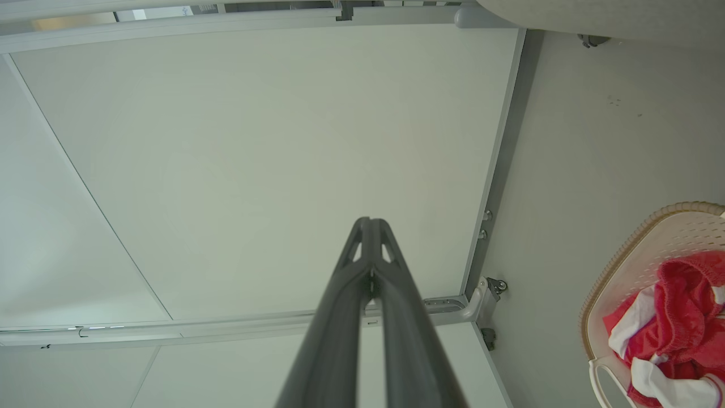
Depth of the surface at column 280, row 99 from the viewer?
0.71 m
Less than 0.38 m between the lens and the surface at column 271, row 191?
no
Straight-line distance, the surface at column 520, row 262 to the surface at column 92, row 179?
1.35 m
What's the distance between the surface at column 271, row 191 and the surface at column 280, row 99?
0.28 m
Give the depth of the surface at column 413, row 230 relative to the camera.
0.99 m
